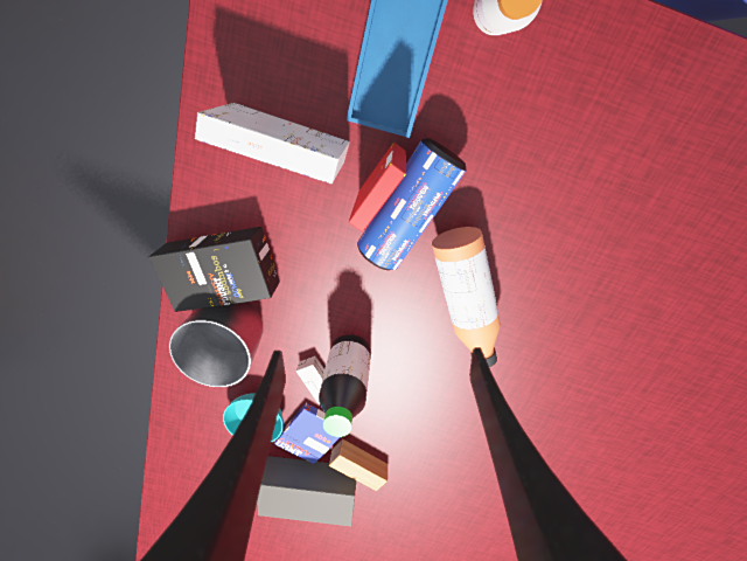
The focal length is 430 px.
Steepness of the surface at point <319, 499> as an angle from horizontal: 0 degrees
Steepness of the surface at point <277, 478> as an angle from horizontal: 90 degrees
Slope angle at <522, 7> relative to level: 0 degrees
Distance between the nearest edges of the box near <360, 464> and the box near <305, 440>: 1 cm
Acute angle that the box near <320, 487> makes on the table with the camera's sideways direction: 5 degrees
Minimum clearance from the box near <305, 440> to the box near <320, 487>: 1 cm
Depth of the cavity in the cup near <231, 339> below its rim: 6 cm
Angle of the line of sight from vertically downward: 28 degrees
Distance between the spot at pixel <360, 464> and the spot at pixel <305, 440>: 9 cm
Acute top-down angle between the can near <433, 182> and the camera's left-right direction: 59 degrees
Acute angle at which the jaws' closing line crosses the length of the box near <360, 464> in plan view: 36 degrees
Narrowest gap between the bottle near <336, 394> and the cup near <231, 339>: 9 cm
